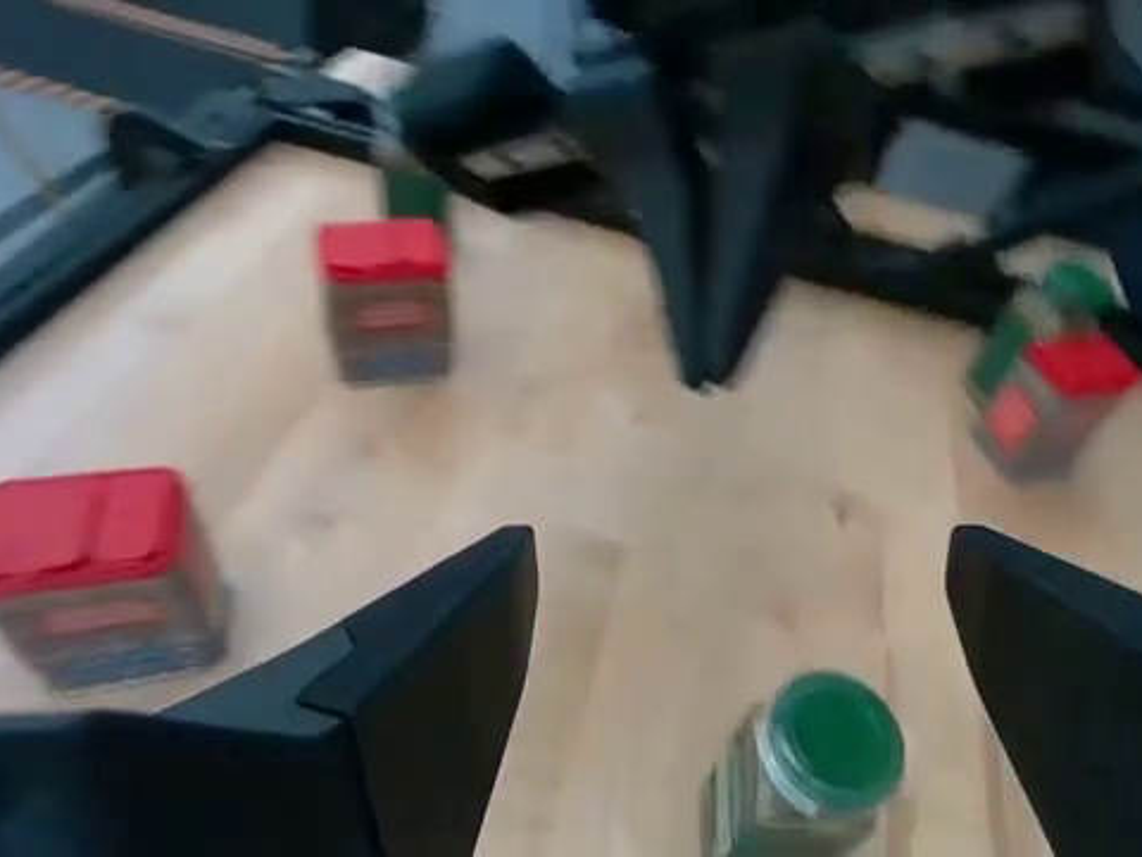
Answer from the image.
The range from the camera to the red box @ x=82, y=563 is ten inches.
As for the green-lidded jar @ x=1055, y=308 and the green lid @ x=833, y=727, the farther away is the green-lidded jar.
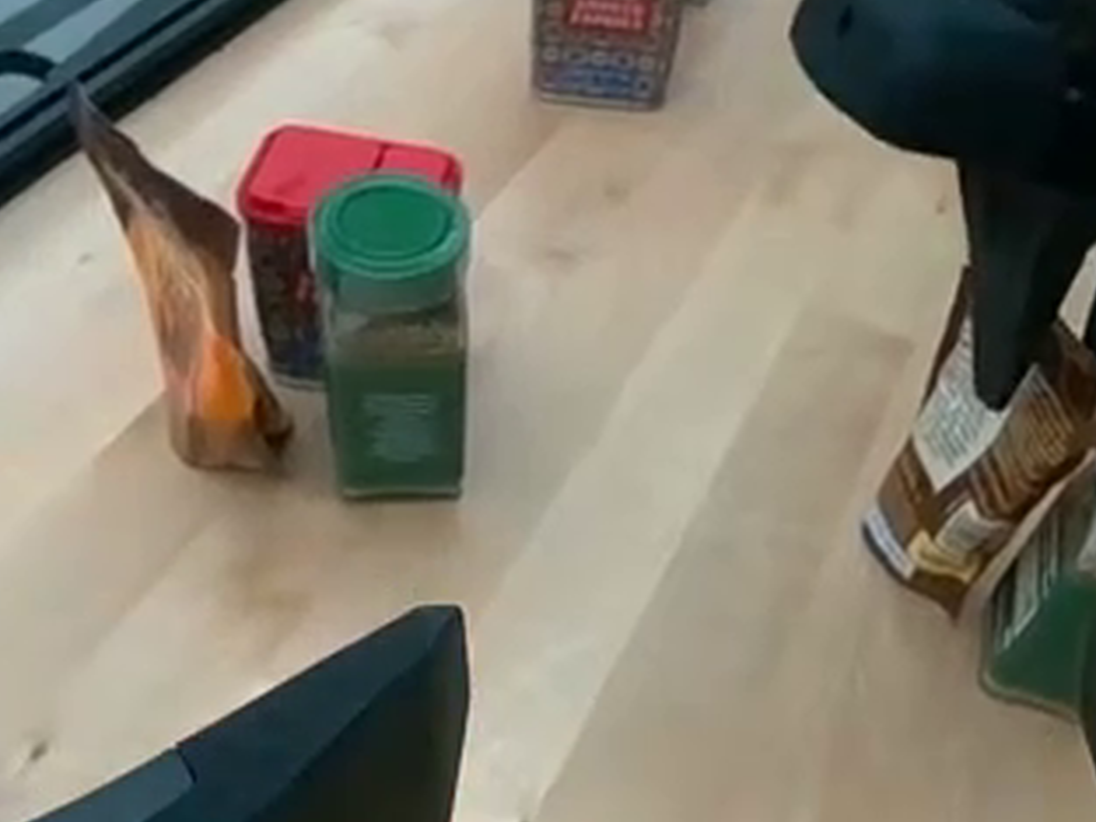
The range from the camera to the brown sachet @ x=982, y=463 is fourteen inches.
